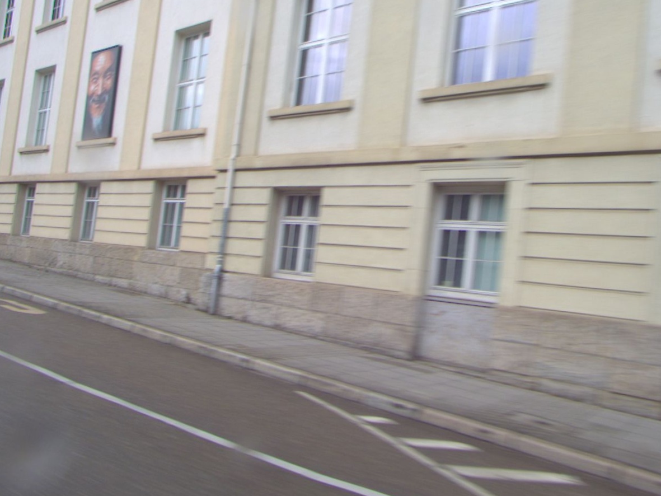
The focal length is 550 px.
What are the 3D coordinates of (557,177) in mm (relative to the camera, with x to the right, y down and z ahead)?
(3605, -1079, 8625)

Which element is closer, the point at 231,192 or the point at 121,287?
the point at 231,192

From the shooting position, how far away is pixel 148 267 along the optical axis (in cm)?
1616

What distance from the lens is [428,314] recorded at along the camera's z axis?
32.9 feet

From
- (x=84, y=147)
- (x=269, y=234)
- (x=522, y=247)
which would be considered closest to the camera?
(x=522, y=247)

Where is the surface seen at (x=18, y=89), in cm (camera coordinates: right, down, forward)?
(-1260, -617, 2327)

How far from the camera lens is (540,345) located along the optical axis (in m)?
8.40

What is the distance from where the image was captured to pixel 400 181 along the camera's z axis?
411 inches

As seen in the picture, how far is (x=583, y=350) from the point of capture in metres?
8.00

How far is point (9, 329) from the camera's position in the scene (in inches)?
345

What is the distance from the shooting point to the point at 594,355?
311 inches

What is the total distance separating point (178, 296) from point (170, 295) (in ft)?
1.07

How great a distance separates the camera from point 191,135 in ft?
51.8

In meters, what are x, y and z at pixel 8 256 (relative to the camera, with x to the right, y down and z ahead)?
(-12.38, 0.33, 21.88)

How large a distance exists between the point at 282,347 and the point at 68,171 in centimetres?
1414

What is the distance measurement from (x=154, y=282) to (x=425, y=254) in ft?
29.3

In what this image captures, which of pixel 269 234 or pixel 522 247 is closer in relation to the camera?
pixel 522 247

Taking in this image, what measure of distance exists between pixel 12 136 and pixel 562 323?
2272cm

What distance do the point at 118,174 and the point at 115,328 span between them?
8.51 metres

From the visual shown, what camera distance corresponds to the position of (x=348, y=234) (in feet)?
36.5

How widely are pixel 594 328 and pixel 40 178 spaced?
1981 centimetres

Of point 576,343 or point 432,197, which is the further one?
point 432,197

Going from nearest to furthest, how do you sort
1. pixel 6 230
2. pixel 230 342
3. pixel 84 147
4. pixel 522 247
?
pixel 522 247 → pixel 230 342 → pixel 84 147 → pixel 6 230
